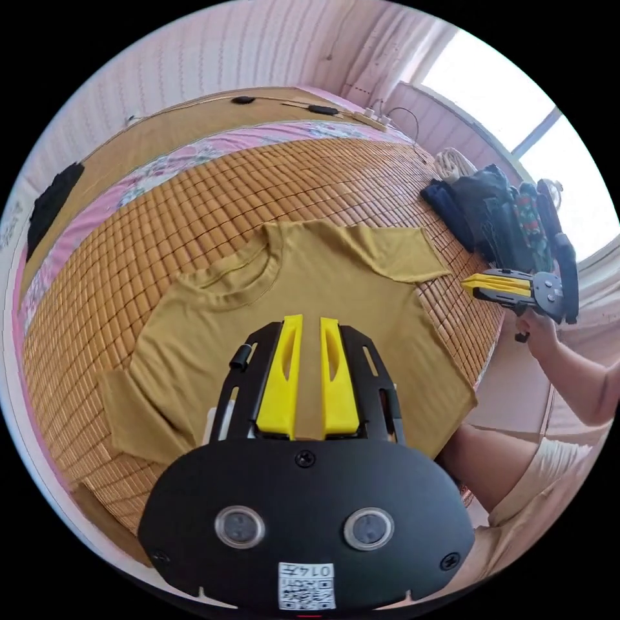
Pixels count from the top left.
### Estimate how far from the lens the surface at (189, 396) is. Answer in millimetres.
195 mm.

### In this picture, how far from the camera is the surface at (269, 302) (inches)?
10.0 in.

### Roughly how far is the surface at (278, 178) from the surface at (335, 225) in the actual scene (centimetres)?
17.6 cm.

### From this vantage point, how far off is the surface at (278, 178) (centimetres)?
31.8 cm.

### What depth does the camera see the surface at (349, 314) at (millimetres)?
278 mm.

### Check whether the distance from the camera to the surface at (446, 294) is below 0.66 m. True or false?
True.

